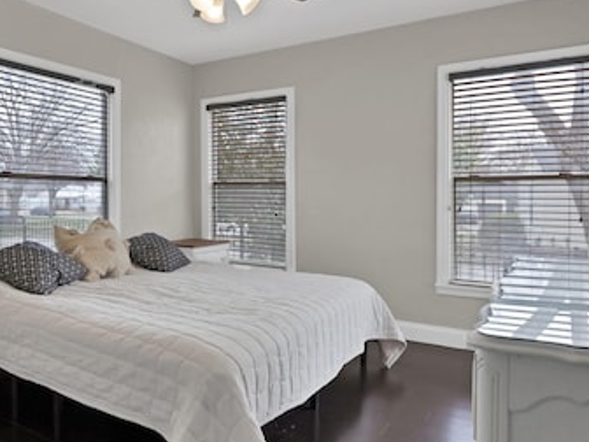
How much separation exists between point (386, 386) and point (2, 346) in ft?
7.59

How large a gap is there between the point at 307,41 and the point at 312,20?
54cm

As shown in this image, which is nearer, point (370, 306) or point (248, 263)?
point (370, 306)

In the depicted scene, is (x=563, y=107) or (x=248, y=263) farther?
(x=248, y=263)

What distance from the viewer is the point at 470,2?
3.91 meters

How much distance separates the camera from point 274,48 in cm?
476

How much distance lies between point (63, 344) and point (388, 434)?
1.69 metres

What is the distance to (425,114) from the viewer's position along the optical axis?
424cm

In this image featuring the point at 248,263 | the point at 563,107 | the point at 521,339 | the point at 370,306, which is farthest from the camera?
the point at 248,263

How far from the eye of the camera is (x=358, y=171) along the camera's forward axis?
4.50 meters

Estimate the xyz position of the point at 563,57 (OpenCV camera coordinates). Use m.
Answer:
(1.85, -1.17, 3.84)

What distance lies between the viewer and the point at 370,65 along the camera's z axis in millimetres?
4420

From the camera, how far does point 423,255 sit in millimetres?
4297

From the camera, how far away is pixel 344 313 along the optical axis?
2.91 meters

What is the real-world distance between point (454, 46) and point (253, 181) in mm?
2115

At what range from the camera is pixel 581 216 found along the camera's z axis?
3.90m

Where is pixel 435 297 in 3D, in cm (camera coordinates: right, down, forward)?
(110, 61, 427)

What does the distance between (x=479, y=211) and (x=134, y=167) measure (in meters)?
2.96

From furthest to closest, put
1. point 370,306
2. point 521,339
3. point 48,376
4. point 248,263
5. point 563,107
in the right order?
point 248,263
point 563,107
point 370,306
point 48,376
point 521,339

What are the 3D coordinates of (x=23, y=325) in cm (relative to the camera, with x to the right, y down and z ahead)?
(-140, 54, 234)

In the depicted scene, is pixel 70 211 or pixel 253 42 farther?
pixel 253 42

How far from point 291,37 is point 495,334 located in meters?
3.89

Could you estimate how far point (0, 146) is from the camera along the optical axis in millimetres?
3242
